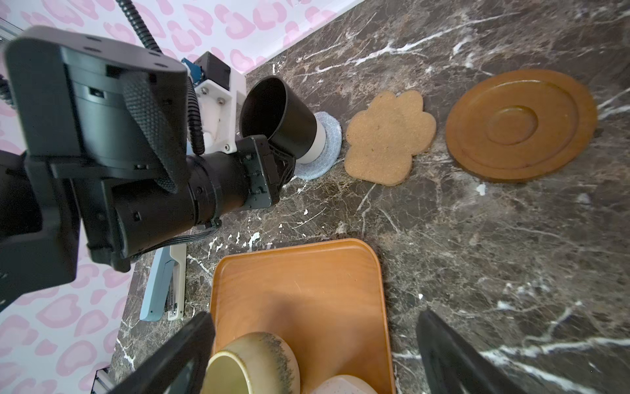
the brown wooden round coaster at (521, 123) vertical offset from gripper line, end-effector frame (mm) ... 51 up
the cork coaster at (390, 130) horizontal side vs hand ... right
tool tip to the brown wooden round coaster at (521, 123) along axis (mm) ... 155
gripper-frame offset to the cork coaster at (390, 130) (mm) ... 104 right; 30 up; 230 forward
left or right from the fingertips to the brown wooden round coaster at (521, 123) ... right
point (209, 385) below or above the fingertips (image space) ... below
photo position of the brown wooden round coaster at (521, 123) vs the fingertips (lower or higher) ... higher
